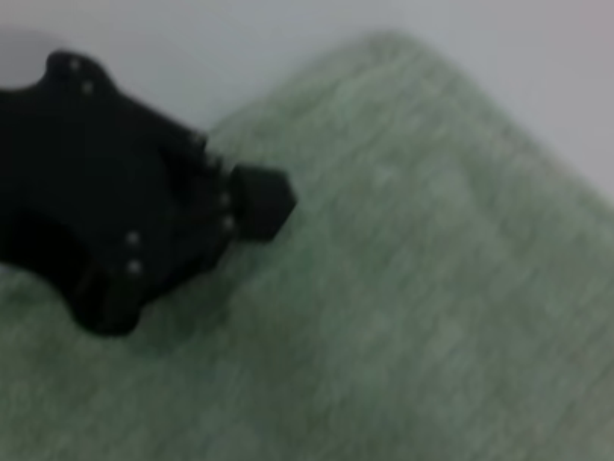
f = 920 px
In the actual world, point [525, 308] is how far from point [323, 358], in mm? 67 millimeters.
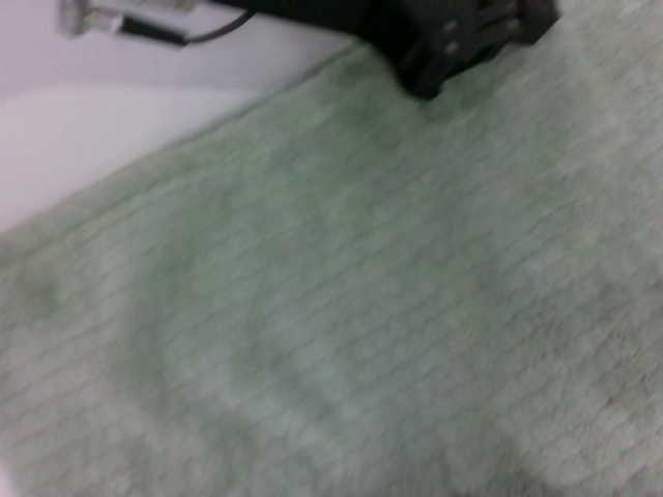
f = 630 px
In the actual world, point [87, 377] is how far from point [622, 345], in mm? 205 millimeters.
